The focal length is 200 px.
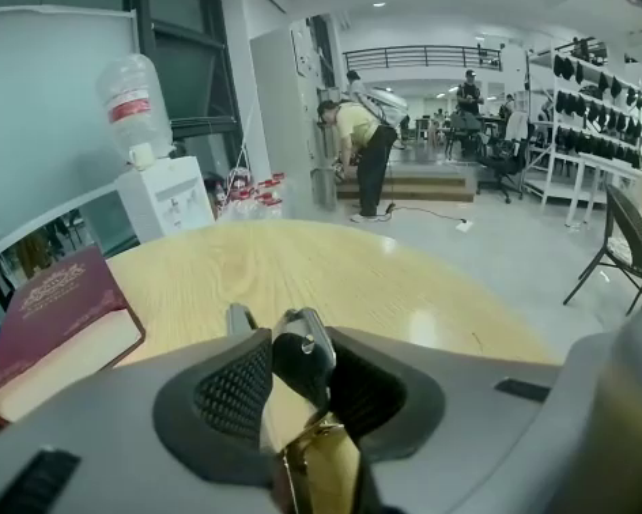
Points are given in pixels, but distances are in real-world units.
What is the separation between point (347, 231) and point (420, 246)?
1361 mm

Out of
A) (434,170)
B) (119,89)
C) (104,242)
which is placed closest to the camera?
(119,89)

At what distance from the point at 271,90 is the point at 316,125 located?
0.570m

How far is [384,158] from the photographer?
1.588m

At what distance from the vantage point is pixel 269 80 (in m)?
1.368

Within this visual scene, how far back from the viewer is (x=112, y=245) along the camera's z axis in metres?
0.914

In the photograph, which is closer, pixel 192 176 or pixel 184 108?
pixel 192 176

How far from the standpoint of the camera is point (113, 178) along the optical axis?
78.3cm

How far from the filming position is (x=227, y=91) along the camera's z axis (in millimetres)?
1404

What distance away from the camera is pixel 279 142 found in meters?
1.675

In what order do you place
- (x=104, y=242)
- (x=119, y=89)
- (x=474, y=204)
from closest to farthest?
1. (x=119, y=89)
2. (x=104, y=242)
3. (x=474, y=204)

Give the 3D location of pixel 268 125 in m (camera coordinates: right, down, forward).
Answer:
(-0.451, -1.198, 1.601)

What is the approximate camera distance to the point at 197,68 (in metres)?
1.137

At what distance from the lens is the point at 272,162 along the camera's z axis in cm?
179.7

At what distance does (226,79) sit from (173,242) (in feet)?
6.569

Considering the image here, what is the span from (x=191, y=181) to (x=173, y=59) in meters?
1.288

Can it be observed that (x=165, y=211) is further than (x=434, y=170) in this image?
No

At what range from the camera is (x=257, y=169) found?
1839 millimetres

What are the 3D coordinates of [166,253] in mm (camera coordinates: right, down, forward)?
(-231, 0, 257)

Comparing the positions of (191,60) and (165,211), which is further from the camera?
(191,60)

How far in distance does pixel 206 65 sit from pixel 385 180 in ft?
7.458

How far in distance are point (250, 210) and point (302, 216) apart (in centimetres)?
82.9

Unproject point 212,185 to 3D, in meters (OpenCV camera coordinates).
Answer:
(-1.003, -0.662, 1.670)
